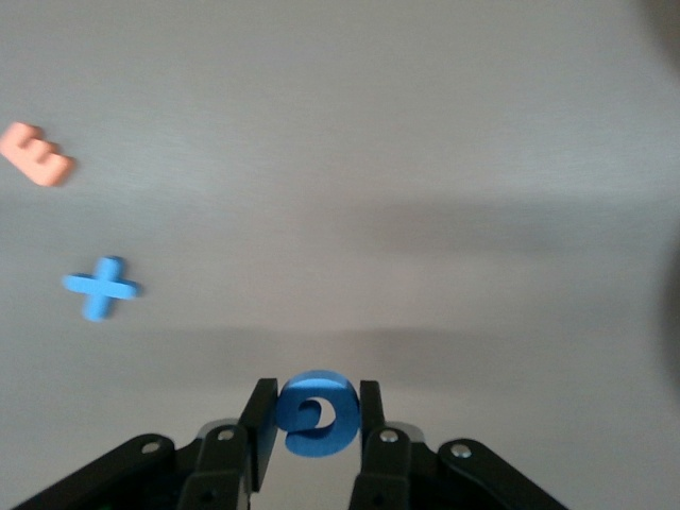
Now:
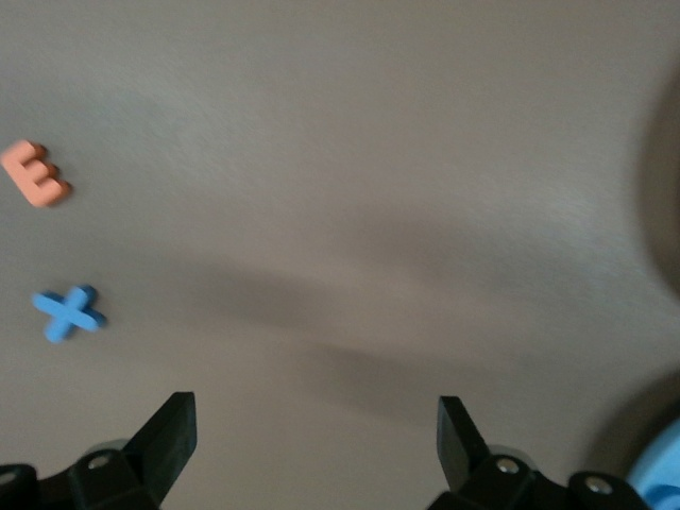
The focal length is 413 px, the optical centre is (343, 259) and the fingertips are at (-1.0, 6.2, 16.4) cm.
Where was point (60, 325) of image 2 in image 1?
[96, 301]
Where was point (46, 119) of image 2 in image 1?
[36, 101]
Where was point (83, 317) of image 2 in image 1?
[119, 288]
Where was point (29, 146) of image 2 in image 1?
[23, 127]
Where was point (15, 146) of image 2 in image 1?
[9, 130]
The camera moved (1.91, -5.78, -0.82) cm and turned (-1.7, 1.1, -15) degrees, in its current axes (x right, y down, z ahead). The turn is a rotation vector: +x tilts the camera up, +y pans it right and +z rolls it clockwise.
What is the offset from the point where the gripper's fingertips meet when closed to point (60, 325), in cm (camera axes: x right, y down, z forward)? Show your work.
Match in image 1: (96, 301)
Lens distortion: small
Without the rotation = (96, 301) rotated by (1.7, -1.1, 15) degrees = (84, 222)
Shift in y = 222 - 325 = -103 px
Pixels from centre = 222 - 259 = -37 px
Depth = (focal length × move down - pixels from centre × move ahead) / shift = (413 × (-5.78) - (-37) × (-0.82)) / (-103) = (-2387.14 - 30.34) / (-103) = -2417.48 / (-103) = 23.5 cm
Right of the camera ≈ -16.3 cm
Down from the camera ≈ 3.8 cm
Offset = (right, down, depth) - fingertips = (-16.3, 3.8, 23.5) - (-1.0, 6.2, 16.4) = (-15.3, -2.4, 7.1) cm
Is that point where the fingertips would close? no
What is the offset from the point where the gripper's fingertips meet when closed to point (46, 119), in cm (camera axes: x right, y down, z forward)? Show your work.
Match in image 1: (36, 101)
Lens distortion: small
Without the rotation = (36, 101) rotated by (1.7, -1.1, 15) degrees = (74, 7)
Shift in y = 7 - 119 = -112 px
Pixels from centre = 7 - 259 = -252 px
Depth = (focal length × move down - pixels from centre × move ahead) / shift = (413 × (-5.78) - (-252) × (-0.82)) / (-112) = (-2387.14 - 206.64) / (-112) = -2593.78 / (-112) = 23.2 cm
Right of the camera ≈ -16.9 cm
Down from the camera ≈ -8.0 cm
Offset = (right, down, depth) - fingertips = (-16.9, -8.0, 23.2) - (-1.0, 6.2, 16.4) = (-15.9, -14.2, 6.8) cm
Is that point where the fingertips would close? no
